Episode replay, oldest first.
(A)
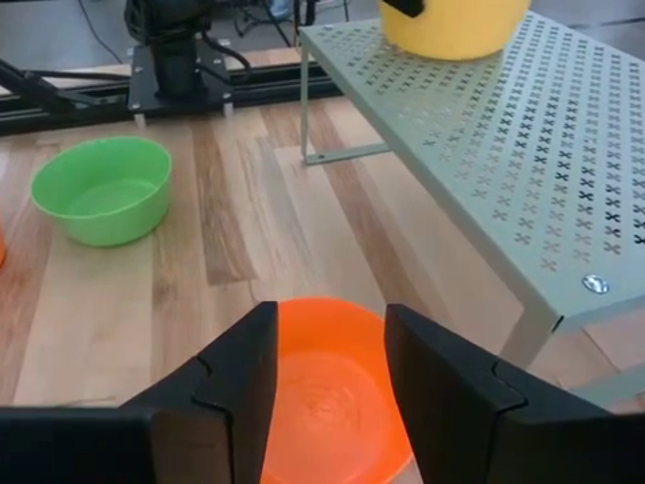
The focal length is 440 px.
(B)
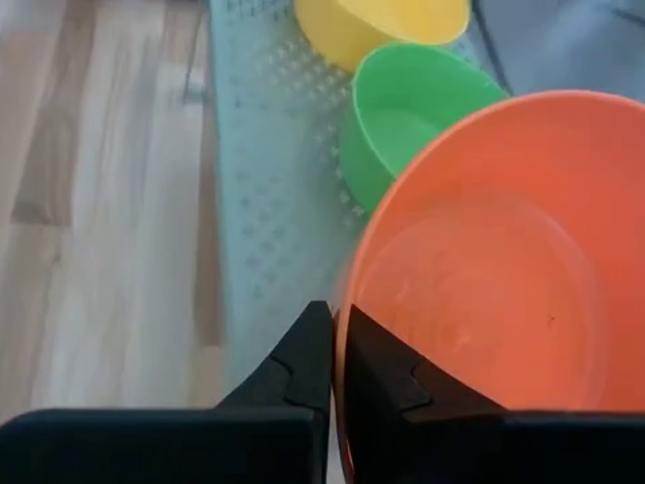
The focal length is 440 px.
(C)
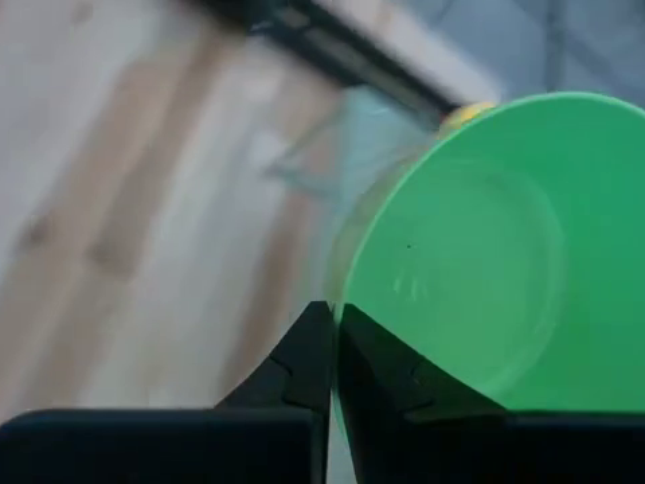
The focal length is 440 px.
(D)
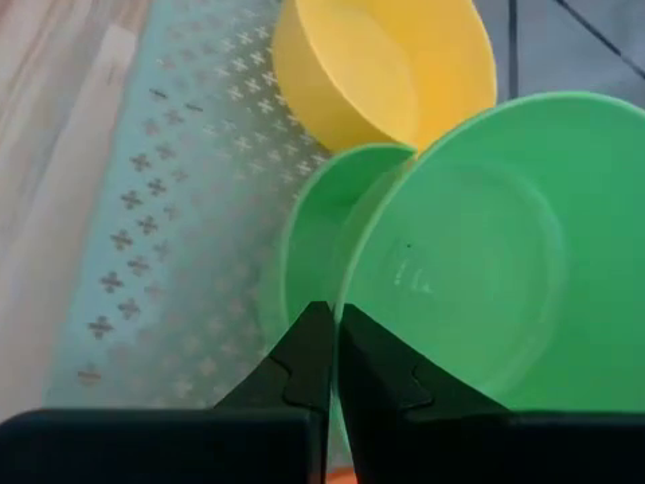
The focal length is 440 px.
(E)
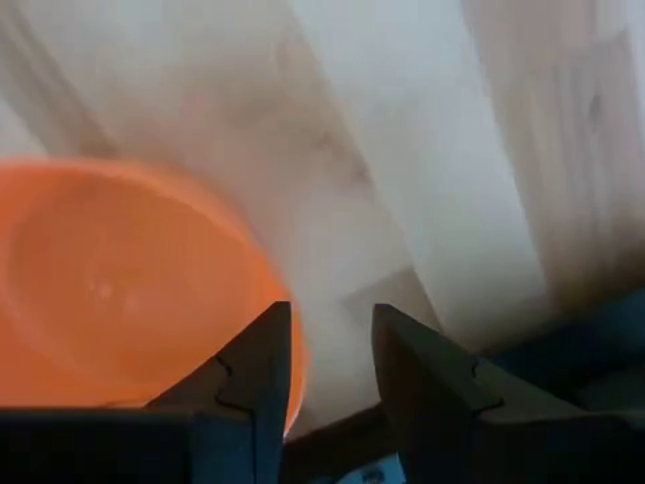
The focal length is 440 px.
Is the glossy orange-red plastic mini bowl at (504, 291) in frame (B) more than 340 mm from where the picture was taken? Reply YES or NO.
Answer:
NO
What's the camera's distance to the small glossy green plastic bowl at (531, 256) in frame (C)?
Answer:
Relative to the camera, the small glossy green plastic bowl at (531, 256) in frame (C) sits at a depth of 158 mm.
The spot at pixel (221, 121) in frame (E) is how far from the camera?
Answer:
The spot at pixel (221, 121) in frame (E) appears at a camera distance of 142 mm.
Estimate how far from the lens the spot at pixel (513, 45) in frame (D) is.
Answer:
The range from the camera to the spot at pixel (513, 45) in frame (D) is 2370 mm.
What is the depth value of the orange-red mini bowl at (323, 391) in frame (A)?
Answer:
Measured from the camera, the orange-red mini bowl at (323, 391) in frame (A) is 280 mm away.
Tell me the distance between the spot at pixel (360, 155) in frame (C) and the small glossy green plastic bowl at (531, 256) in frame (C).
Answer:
Taking depth into account, the spot at pixel (360, 155) in frame (C) and the small glossy green plastic bowl at (531, 256) in frame (C) are 155 mm apart.
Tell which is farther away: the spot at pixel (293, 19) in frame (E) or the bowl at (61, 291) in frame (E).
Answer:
Comparing the bowl at (61, 291) in frame (E) and the spot at pixel (293, 19) in frame (E), the more distant object is the bowl at (61, 291) in frame (E).
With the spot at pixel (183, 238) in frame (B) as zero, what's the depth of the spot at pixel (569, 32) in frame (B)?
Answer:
The extra depth of the spot at pixel (569, 32) in frame (B) over the spot at pixel (183, 238) in frame (B) is 2423 mm.
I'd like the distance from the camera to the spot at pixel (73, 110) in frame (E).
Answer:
The spot at pixel (73, 110) in frame (E) appears at a camera distance of 135 mm.
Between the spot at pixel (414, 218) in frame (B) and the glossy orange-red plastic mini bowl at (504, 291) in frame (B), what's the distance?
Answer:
The direct distance between the spot at pixel (414, 218) in frame (B) and the glossy orange-red plastic mini bowl at (504, 291) in frame (B) works out to 38 mm.
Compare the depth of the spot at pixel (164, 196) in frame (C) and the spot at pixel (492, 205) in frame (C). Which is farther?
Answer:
For the spot at pixel (164, 196) in frame (C) versus the spot at pixel (492, 205) in frame (C), the deeper object is the spot at pixel (164, 196) in frame (C).
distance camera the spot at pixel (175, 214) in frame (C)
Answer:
In camera coordinates, the spot at pixel (175, 214) in frame (C) has a depth of 354 mm.
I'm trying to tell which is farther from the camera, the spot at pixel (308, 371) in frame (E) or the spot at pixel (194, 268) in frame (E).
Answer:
Measured from the camera, the farther of the spot at pixel (308, 371) in frame (E) and the spot at pixel (194, 268) in frame (E) is the spot at pixel (308, 371) in frame (E).
